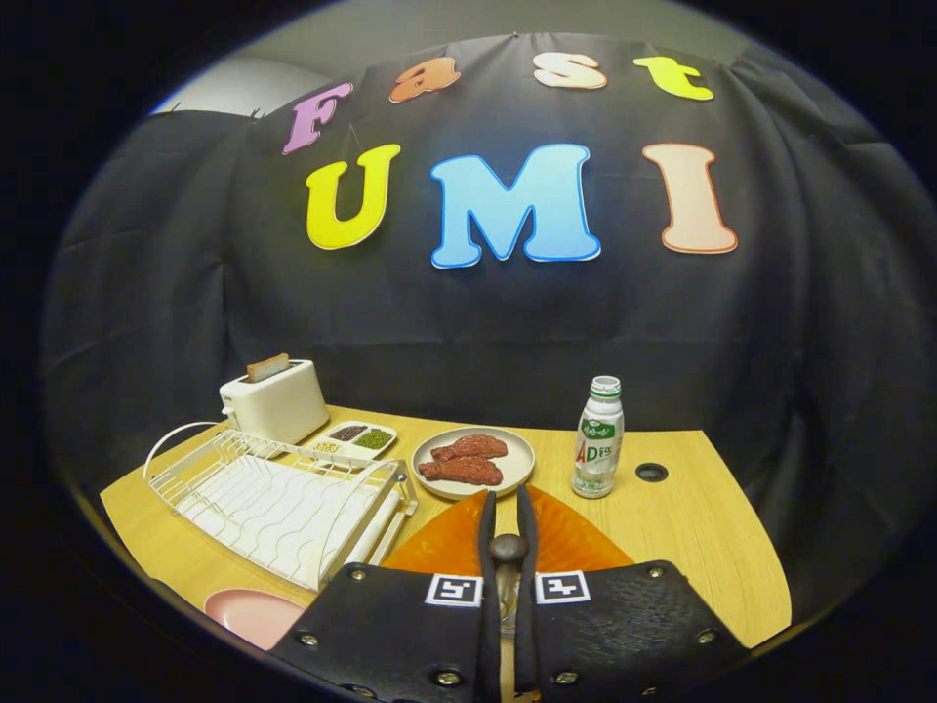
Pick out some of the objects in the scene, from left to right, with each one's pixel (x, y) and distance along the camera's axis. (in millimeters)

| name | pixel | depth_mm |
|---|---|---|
| bread slice | [258, 372] | 507 |
| white toaster | [286, 406] | 531 |
| white divided tray | [321, 441] | 551 |
| colorful letter | [324, 228] | 674 |
| brown meat piece | [471, 470] | 471 |
| brown meat piece | [481, 445] | 548 |
| round plate | [516, 467] | 499 |
| colorful letter | [548, 186] | 554 |
| white bottle | [600, 430] | 378 |
| colorful letter | [697, 226] | 502 |

